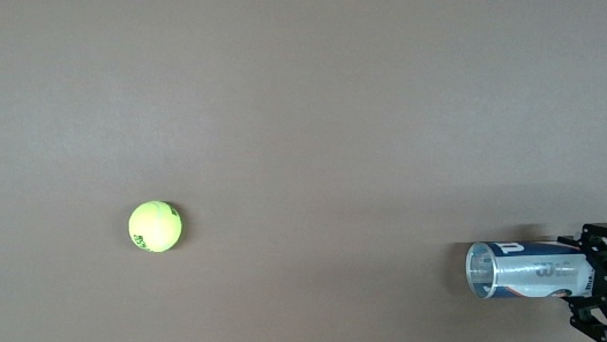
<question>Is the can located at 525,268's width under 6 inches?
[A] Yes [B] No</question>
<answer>A</answer>
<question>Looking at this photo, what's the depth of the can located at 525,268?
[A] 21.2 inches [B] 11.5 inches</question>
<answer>A</answer>
